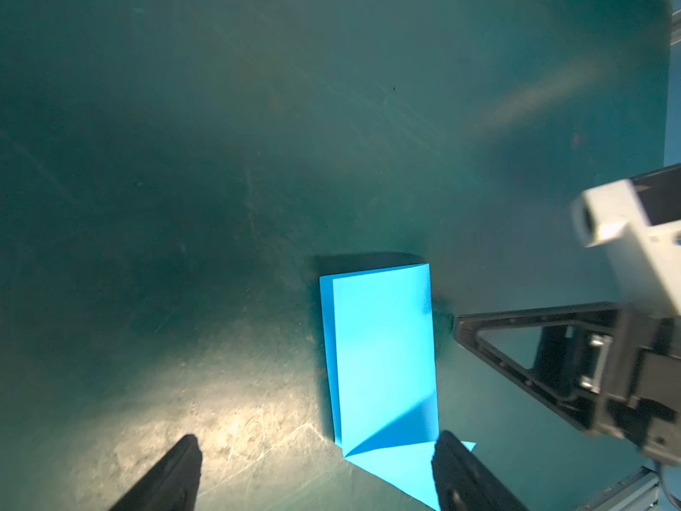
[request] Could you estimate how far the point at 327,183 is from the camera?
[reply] 0.186 m
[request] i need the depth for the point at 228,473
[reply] 0.150 m
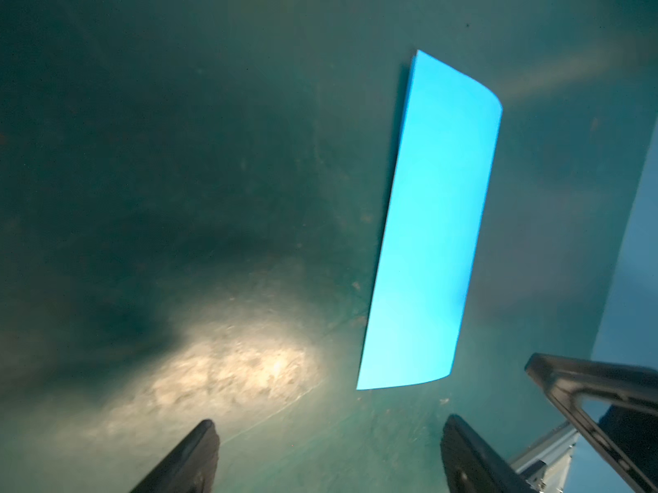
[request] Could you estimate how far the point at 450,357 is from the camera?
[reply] 0.243 m
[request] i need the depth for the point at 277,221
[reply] 0.135 m
